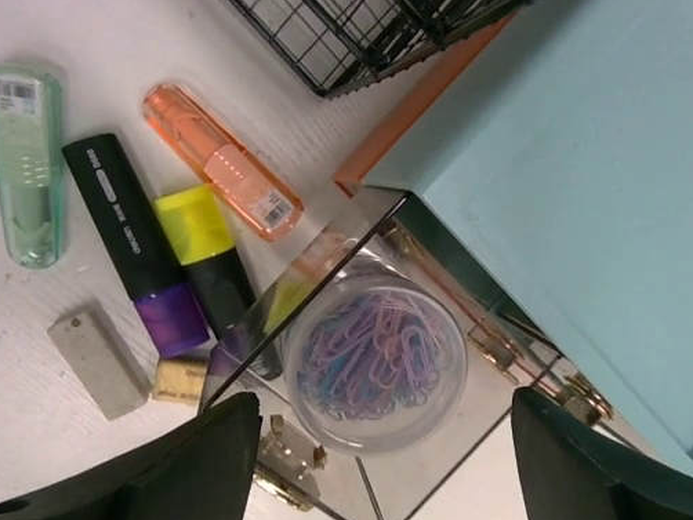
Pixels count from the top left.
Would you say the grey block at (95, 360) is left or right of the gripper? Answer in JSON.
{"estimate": "left"}
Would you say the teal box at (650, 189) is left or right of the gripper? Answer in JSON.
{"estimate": "right"}
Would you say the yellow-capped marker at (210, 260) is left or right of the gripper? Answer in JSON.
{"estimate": "left"}
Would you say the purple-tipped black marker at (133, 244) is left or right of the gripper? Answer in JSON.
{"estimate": "left"}
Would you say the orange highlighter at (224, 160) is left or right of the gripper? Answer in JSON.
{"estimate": "left"}
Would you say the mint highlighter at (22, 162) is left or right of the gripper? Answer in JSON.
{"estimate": "left"}
